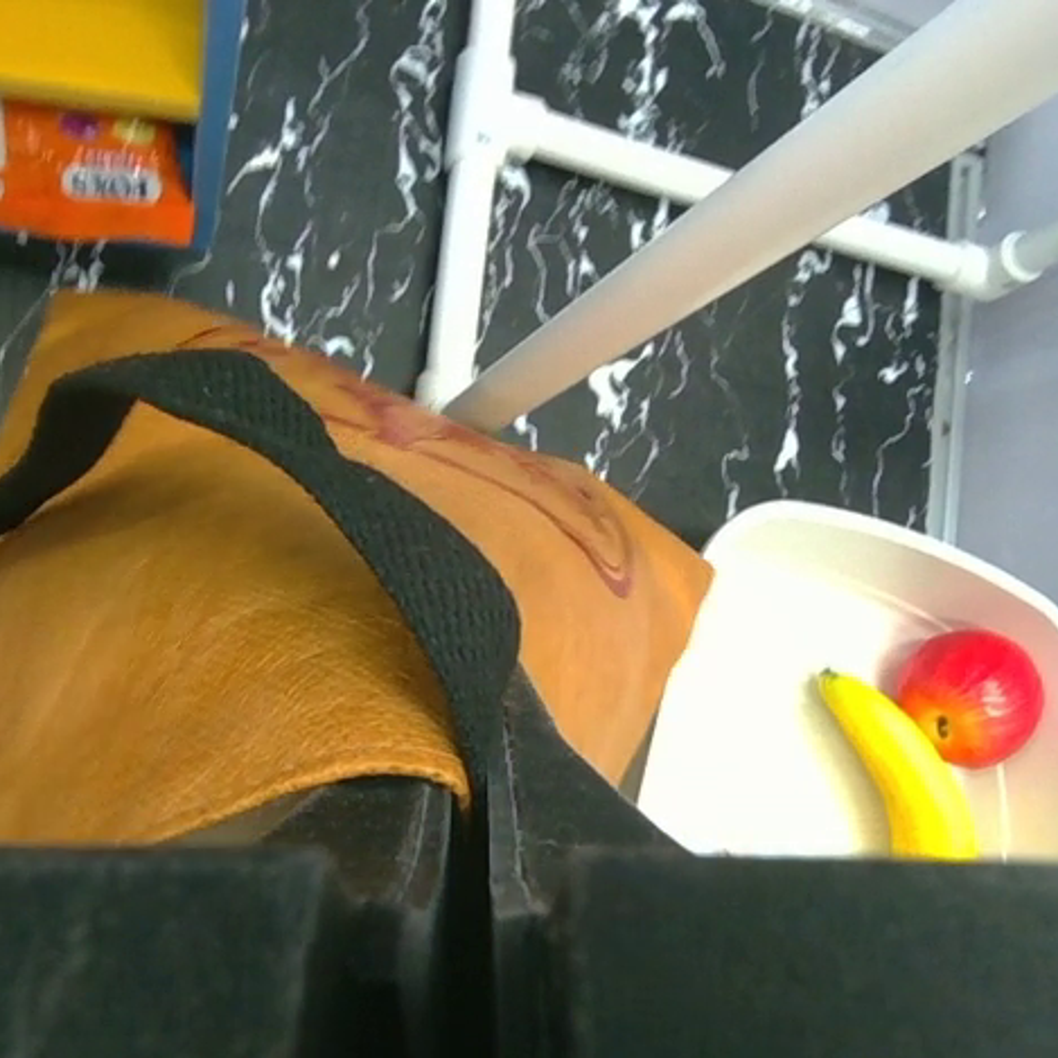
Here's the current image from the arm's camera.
Query: From the viewpoint of someone looking out from the camera, is the white tray at (792, 587) on their right or left?
Result: right
Query: Where, left or right, would the white tray at (792, 587) be in a top-bottom flipped copy of the picture?
Result: right
